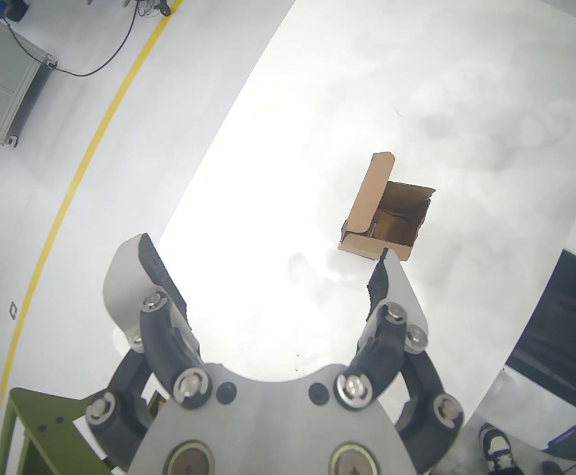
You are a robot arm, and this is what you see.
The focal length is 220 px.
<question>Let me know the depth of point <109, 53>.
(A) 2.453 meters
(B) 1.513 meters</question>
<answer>B</answer>
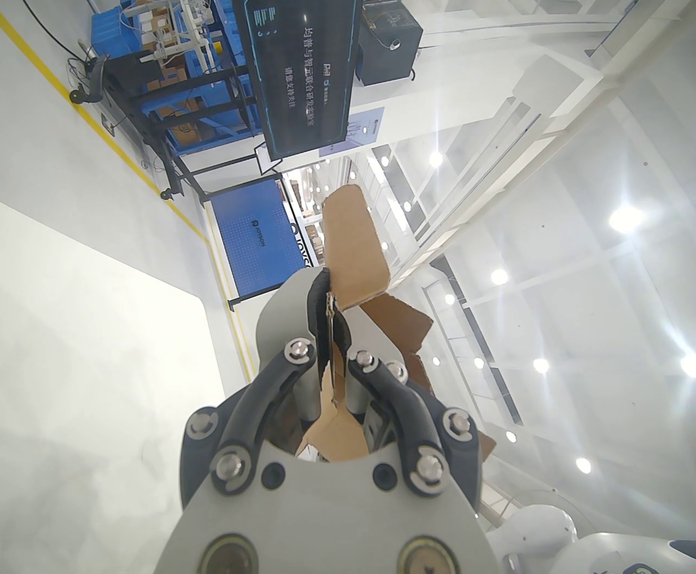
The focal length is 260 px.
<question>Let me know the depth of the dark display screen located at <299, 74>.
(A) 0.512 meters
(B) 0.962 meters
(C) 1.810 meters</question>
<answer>C</answer>
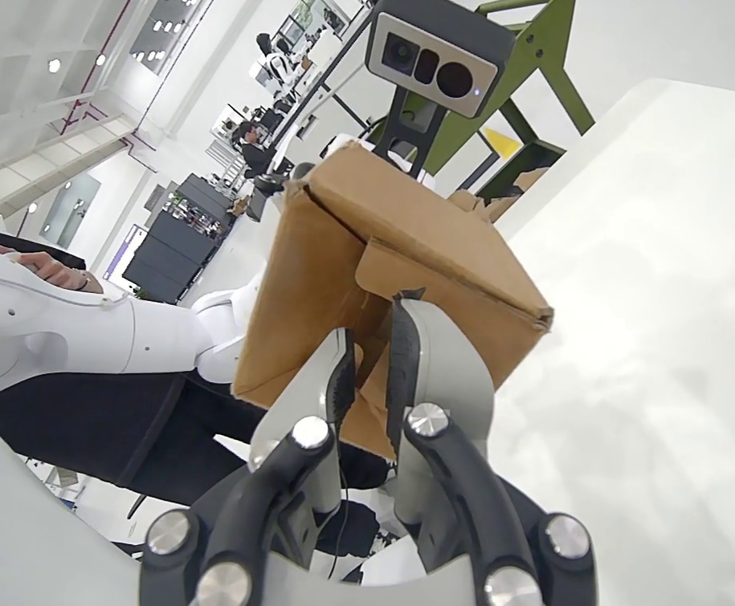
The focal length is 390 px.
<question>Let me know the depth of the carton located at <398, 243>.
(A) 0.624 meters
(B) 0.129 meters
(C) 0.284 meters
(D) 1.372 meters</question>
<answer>B</answer>
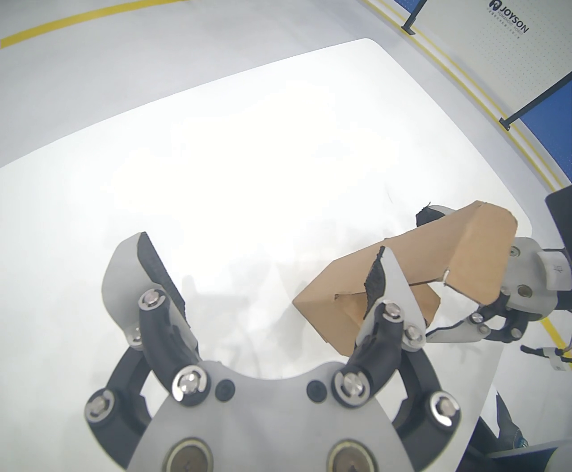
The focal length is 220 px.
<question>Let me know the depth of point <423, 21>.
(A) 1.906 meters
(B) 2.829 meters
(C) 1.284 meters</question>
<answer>A</answer>
